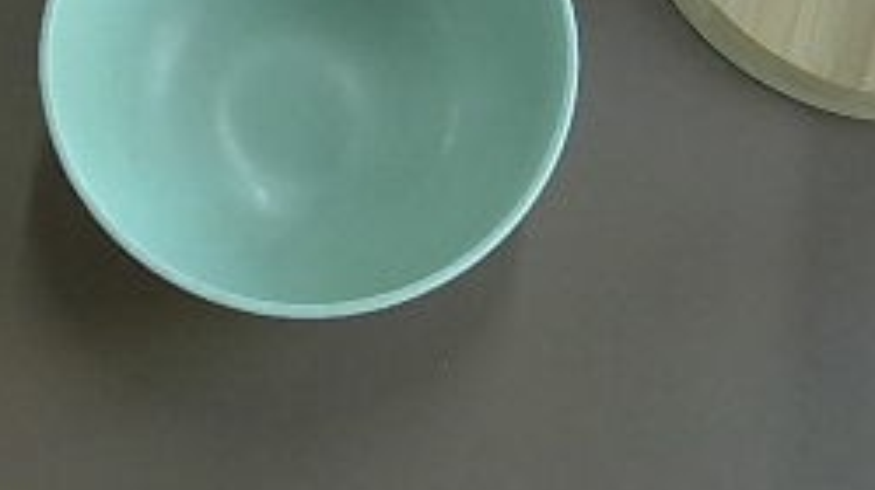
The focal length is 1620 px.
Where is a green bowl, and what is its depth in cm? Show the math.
Location: (306, 43)
Opposite edges: (43, 61), (575, 61)
Size in the image = 575 - 43 = 532 px
True size ≈ 13.3 cm
Distance from the camera = focal length × true size / size in the image = 1620 × 13.3 / 532 = 40.5 cm
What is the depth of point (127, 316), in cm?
44.3
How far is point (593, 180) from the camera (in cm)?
45.3
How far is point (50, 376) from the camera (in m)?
0.44
